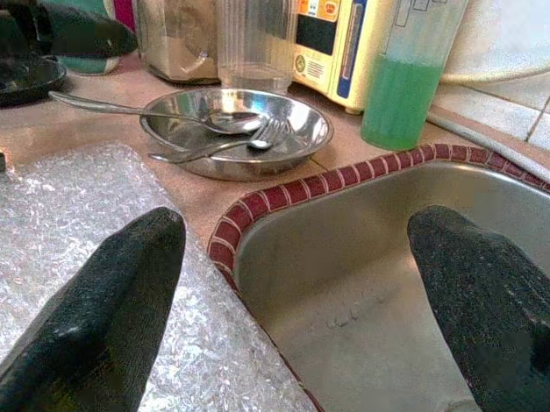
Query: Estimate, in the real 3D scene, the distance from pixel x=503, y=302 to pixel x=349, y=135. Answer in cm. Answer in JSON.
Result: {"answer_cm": 31.5}
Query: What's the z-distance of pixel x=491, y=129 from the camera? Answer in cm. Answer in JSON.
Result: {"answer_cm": 41.7}
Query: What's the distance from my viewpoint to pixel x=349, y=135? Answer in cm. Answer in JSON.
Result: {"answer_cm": 36.4}
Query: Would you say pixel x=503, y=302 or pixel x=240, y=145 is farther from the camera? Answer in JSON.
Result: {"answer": "pixel x=240, y=145"}
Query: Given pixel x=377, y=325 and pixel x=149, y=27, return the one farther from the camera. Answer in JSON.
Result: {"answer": "pixel x=149, y=27"}
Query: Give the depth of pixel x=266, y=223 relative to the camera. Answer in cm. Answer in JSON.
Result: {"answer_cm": 25.9}
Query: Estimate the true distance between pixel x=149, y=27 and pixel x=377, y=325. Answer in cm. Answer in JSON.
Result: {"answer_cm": 43.3}
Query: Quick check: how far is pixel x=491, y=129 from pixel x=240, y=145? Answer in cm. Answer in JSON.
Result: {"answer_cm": 30.9}
